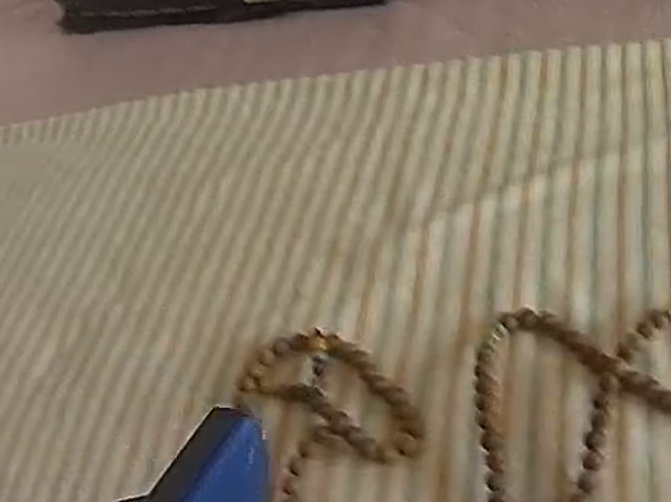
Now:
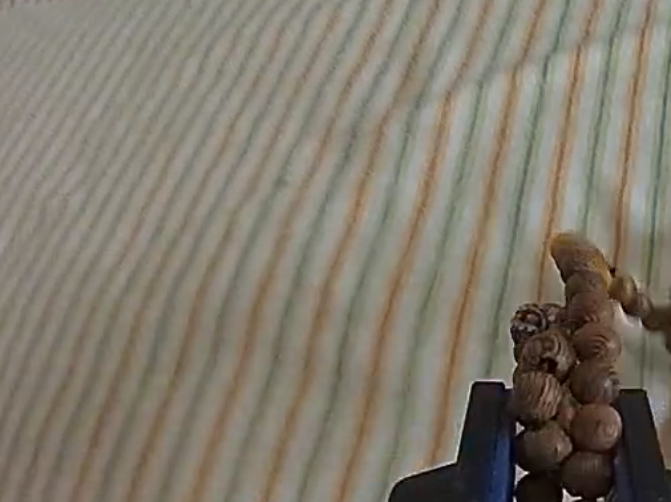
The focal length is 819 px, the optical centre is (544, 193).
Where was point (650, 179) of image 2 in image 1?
[589, 280]
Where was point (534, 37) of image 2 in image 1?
[489, 172]
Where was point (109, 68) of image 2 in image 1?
[125, 200]
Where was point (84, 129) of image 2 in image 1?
[111, 253]
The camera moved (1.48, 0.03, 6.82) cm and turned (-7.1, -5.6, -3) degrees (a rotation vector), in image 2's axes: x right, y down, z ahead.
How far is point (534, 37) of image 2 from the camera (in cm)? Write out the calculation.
Match in image 1: (489, 172)
Lens distortion: small
With the camera's turn undone = (489, 172) rotated by (7.1, 5.6, 3) degrees = (573, 69)
Shift in x = 573 − 534 = 39 px
Pixels from centre = 573 − 544 = 29 px
Depth = (focal length × move right − pixels from centre × move ahead) ÷ shift = (819 × 1.48 − 29 × 6.82) ÷ 39 = (1212.12 − 197.78) ÷ 39 = 1014.34 ÷ 39 = 26.0 cm
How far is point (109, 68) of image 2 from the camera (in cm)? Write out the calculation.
Match in image 1: (125, 200)
Lens distortion: too large to triangulate
Estimated depth ≈ 29.1 cm
